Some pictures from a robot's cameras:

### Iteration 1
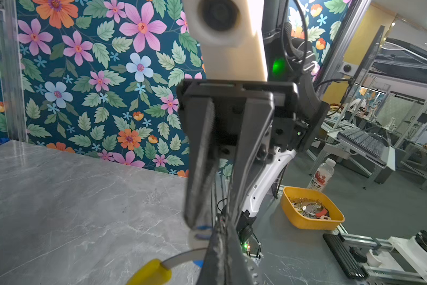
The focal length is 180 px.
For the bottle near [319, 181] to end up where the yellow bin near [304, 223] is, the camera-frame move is 16.1cm left, 8.9cm down and 20.7cm back.

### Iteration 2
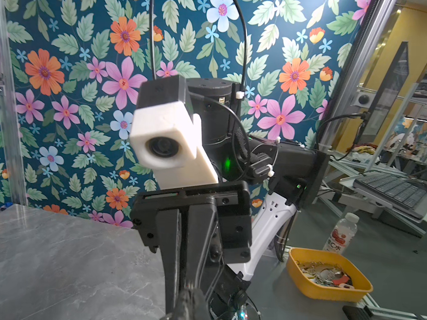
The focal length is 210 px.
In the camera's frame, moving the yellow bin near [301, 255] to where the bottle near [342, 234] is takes 18.1cm right, 6.1cm up and 4.1cm forward.
